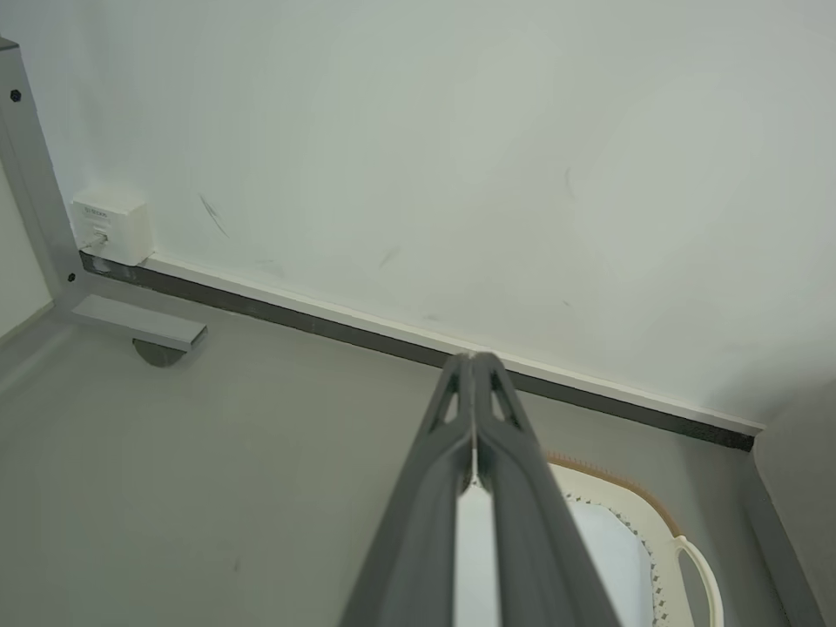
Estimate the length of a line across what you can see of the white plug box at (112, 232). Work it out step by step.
Actual size ≈ 10.2 cm
Endpoints: (112, 190), (112, 260)
Size in pixels = 260 - 190 = 70 px
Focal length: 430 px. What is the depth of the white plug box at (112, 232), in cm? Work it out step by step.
Distance from the camera = focal length * actual size / size in pixels = 430 * 10.2 / 70 = 62.7 cm
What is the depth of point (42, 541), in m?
0.41
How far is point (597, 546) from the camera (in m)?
0.49
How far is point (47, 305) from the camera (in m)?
0.52
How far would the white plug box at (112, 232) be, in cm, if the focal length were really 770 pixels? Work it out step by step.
Distance from the camera = focal length * actual size / size in pixels = 770 * 10.2 / 70 = 112.2 cm
